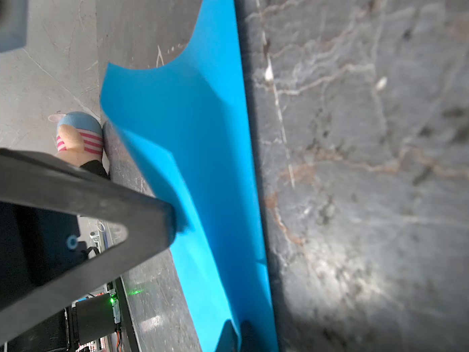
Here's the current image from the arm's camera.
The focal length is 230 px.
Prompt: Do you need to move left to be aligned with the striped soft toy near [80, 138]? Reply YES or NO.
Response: YES

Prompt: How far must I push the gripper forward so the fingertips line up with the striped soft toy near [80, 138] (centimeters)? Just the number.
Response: 32.9

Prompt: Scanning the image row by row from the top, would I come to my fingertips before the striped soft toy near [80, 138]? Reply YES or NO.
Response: NO

